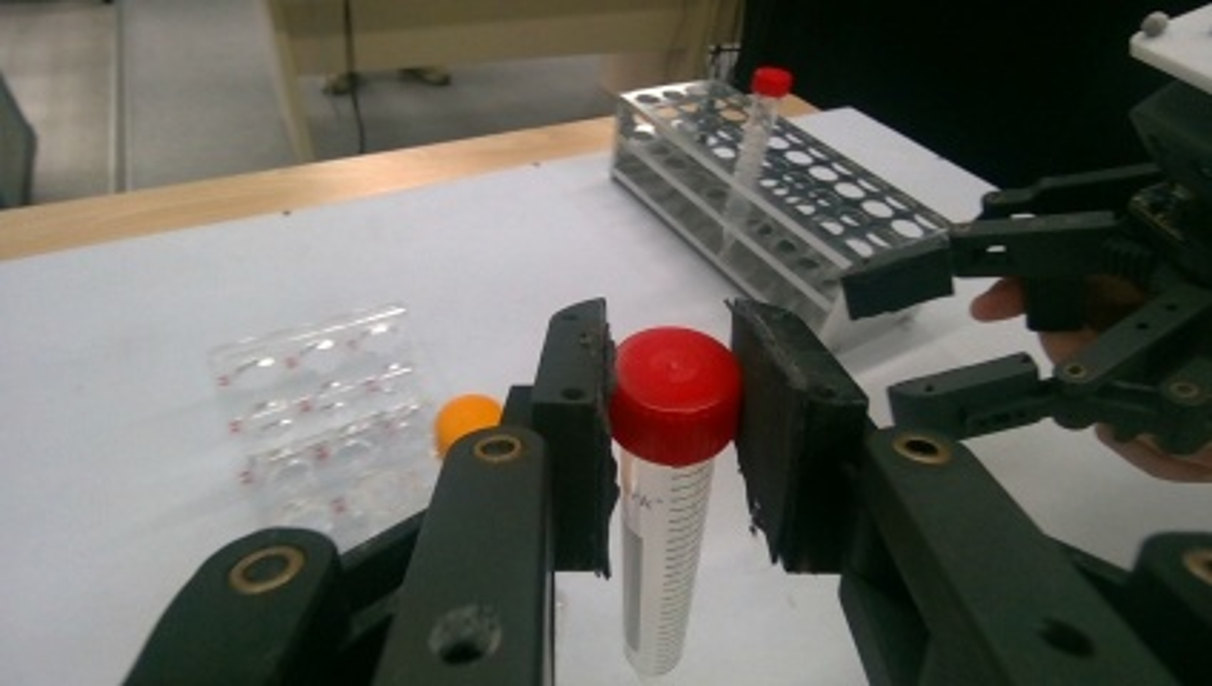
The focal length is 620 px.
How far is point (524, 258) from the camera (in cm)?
43.1
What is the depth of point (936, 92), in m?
1.13
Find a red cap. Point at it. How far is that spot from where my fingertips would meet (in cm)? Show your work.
Where the fingertips would meet: pixel (661, 354), depth: about 11.2 cm
Red cap: pixel (676, 401), depth: about 9.1 cm
Ahead = object depth - fingertip depth = 9.1 - 11.2 = -2.1 cm
Right of the fingertips: about 0.0 cm
Down from the fingertips: about 0.7 cm
Straight-line distance = sqrt(ahead^2 + right^2 + down^2) = sqrt((-2.1)^2 + 0.0^2 + 0.7^2) = 2.2 cm
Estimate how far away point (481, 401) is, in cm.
17.7
